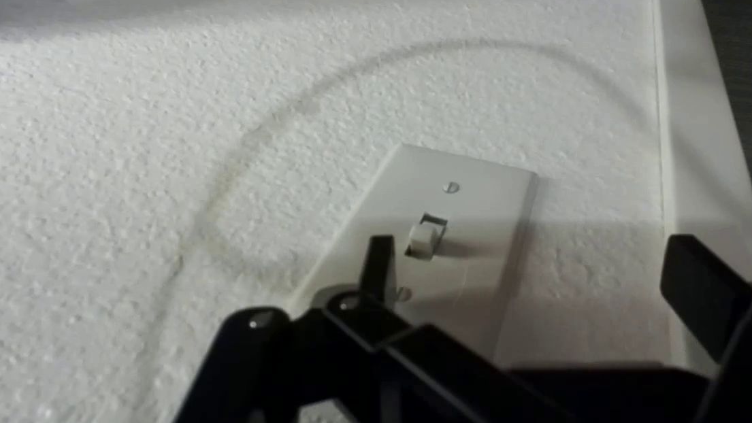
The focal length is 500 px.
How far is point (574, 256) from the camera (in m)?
0.193
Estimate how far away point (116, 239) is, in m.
0.188
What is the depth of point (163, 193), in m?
0.209
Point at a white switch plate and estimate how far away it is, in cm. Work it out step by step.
Pixel: (486, 194)
Endpoints: (349, 218), (514, 266)
Size in the image = √((514 - 349)² + (266 - 218)²) = 172 px
True size ≈ 6.7 cm
Distance = focal length · true size / size in the image = 500 · 6.7 / 172 = 19.5 cm
